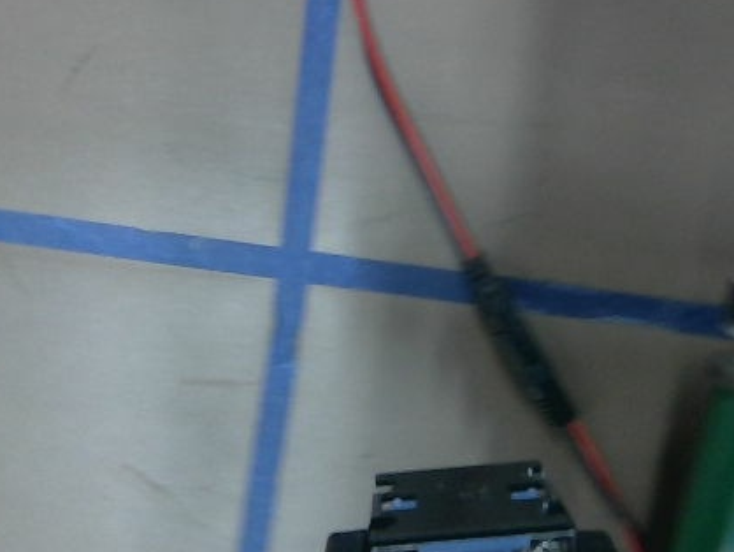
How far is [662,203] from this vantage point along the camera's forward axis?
245 mm

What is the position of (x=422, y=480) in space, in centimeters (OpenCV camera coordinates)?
(1.1, 4.1, 16.2)

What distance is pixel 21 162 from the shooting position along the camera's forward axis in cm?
25.1

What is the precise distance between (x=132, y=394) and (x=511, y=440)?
12.2 centimetres

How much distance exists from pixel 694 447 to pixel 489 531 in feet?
0.467

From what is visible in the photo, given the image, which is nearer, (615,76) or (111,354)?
(615,76)

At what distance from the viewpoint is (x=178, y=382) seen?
26.0 cm

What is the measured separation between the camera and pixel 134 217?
0.829 feet

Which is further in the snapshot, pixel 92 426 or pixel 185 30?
pixel 92 426

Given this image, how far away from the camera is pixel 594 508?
25.9 centimetres

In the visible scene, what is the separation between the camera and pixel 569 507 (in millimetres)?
260

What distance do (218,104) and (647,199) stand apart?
0.434 ft

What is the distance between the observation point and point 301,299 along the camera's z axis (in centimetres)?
25.4

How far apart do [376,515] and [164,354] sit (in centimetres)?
12.9

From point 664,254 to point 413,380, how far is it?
0.087m

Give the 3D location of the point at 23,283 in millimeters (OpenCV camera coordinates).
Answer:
(-106, 3, 257)

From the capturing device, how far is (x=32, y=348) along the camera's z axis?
26.1 centimetres

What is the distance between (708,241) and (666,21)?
6.7 cm

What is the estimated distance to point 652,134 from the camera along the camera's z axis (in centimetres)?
24.2

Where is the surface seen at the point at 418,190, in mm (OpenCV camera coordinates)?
(16, -26, 247)
